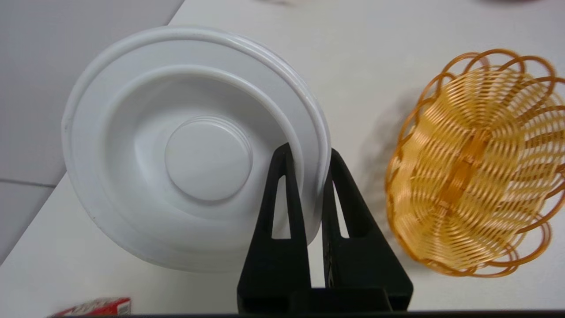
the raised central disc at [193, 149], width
5.5 cm
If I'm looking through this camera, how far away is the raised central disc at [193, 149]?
17.8 cm
